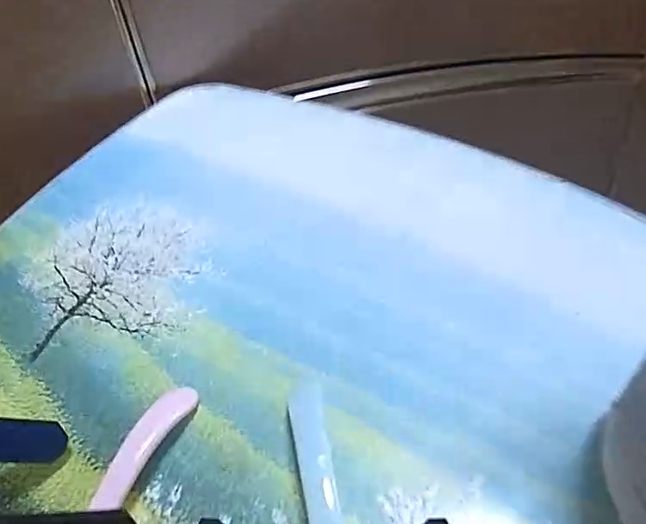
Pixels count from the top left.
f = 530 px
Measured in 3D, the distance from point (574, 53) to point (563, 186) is 33.2 centimetres.
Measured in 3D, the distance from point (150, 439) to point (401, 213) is 17.0 centimetres.
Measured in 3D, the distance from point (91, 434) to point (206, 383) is 5.6 centimetres.
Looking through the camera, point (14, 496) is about 18.4 centimetres away.
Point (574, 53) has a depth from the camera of 51.9 centimetres.
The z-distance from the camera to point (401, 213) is 28.0 centimetres.
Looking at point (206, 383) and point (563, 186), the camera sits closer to point (206, 383).
